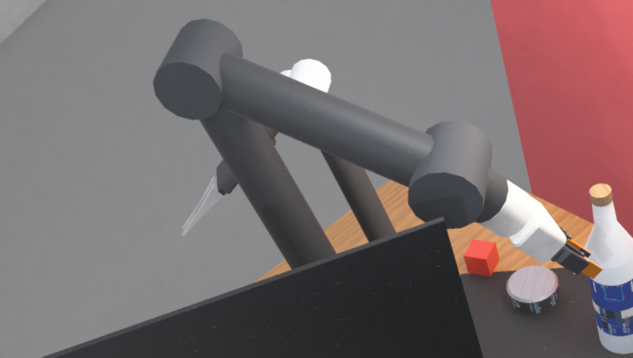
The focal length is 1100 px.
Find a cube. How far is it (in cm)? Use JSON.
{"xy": [481, 257], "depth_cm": 188.6}
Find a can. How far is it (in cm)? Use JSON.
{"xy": [533, 289], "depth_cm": 180.5}
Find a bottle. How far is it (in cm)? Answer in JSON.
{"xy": [613, 274], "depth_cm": 159.4}
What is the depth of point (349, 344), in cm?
136.2
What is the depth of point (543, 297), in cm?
178.8
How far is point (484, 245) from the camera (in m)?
1.91
